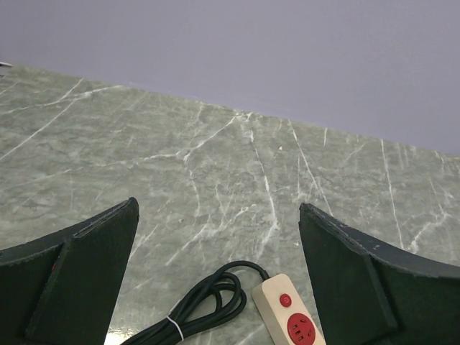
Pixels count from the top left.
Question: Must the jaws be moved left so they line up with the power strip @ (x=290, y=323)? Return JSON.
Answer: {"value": false}

